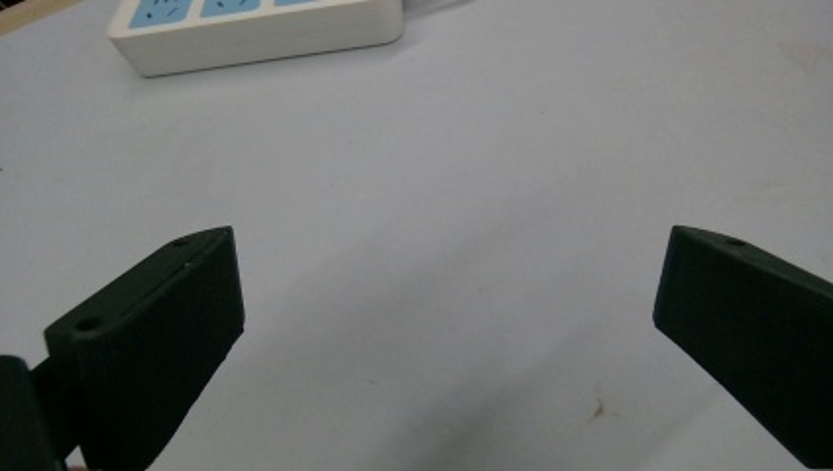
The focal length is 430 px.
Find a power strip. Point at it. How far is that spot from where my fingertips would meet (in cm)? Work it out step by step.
Where the fingertips would meet: pixel (454, 243), depth ≈ 11.2 cm
Power strip: pixel (175, 36), depth ≈ 23.1 cm
Ahead = object depth − fingertip depth = 23.1 − 11.2 = 11.9 cm
Right of the fingertips ≈ -14.2 cm
Down from the fingertips ≈ -11.1 cm
Distance = √(ahead² + right² + down²) = √(11.9² + (-14.2)² + (-11.1)²) = 21.6 cm
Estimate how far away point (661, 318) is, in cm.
9.2
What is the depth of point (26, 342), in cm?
17.7
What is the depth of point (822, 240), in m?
0.157
